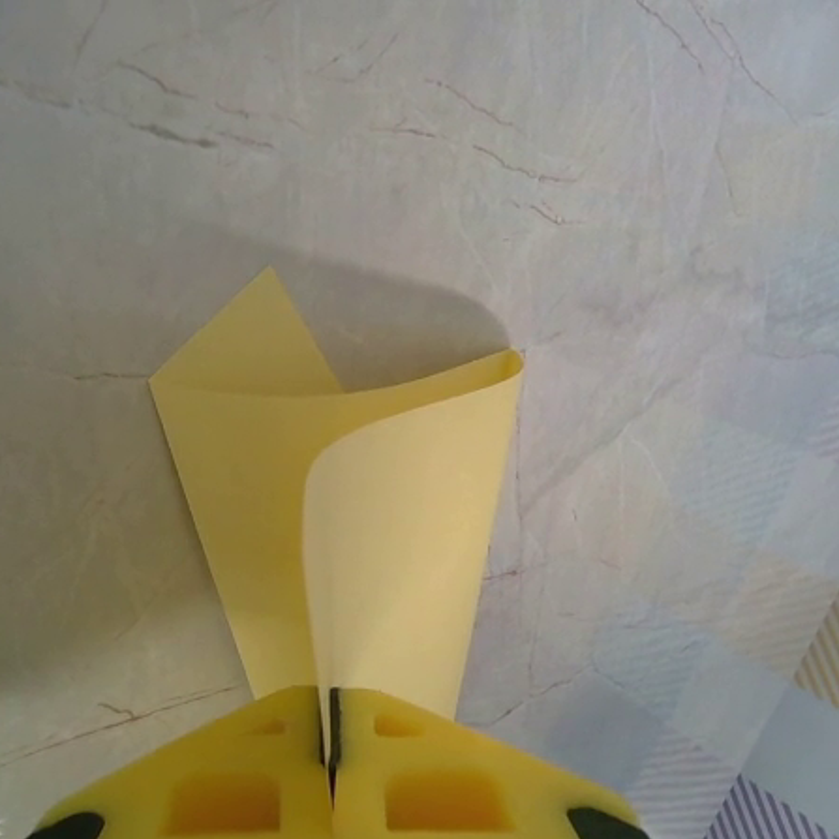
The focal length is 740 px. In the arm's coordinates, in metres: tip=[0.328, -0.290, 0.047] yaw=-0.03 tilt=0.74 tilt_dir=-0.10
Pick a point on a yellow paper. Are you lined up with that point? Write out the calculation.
Yellow paper: at (342, 505)
Where the gripper would land if lowered vertically: (205, 619)
Gap right in the image ≈ 0.024 m
Gap up in the image ≈ 0.013 m
Image right, in the arm's axes = (cos(yaw), sin(yaw)) = (cos(-0.03), sin(-0.03)) = (1.000, -0.030)
Image up, in the arm's axes = (-sin(yaw), cos(yaw)) = (0.030, 1.000)
Move = gap right × image right + gap up × image up = 0.024 × (1.000, -0.030) + 0.013 × (0.030, 1.000) = (0.024, 0.012) m
Goal = tip + move = (0.328, -0.290) + (0.024, 0.012) = (0.352, -0.278) m
Length of the move = √(0.024² + 0.012²) = 0.027 m
Lined up (within 0.02 m)? 0.027 ≥ 0.02, so no
